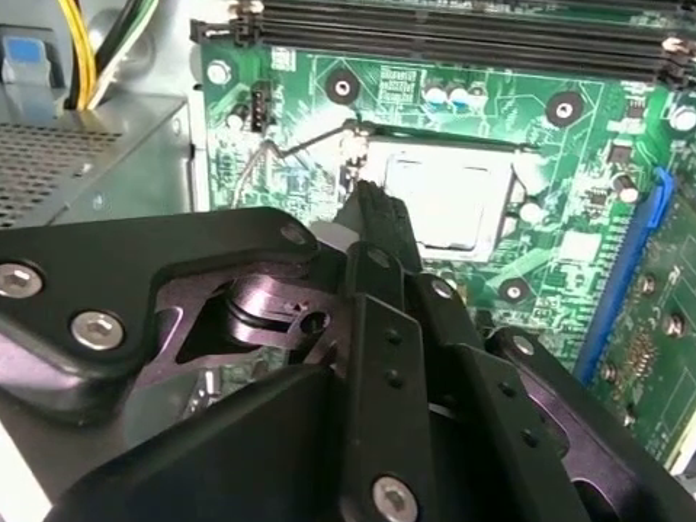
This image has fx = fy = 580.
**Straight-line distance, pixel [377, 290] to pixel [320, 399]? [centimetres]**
Best guess: 3.3 centimetres.

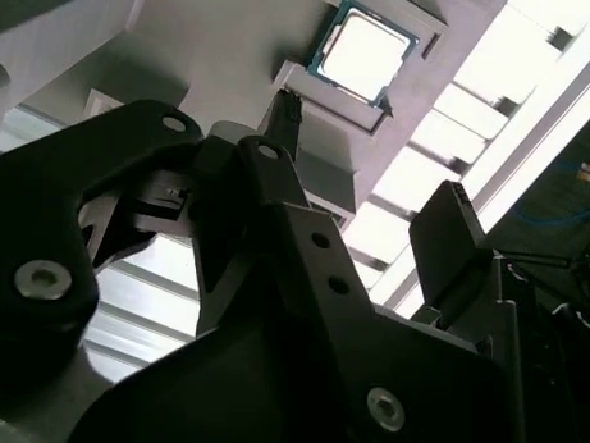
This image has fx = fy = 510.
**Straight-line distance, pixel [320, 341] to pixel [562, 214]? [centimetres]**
Best guess: 139.6 centimetres.

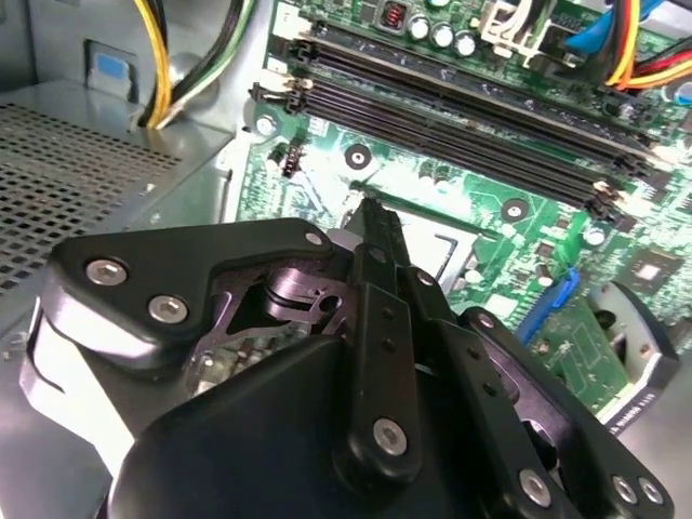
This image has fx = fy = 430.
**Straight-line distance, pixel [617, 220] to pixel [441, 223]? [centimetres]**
Best guess: 7.2 centimetres.

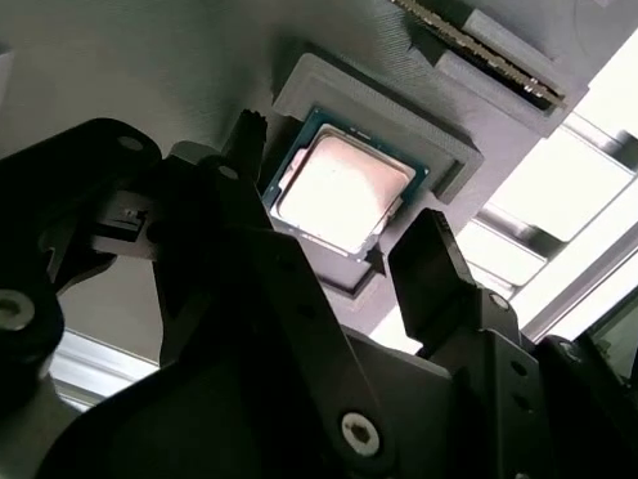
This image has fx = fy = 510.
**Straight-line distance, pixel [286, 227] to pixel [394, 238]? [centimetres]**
Best guess: 3.7 centimetres.

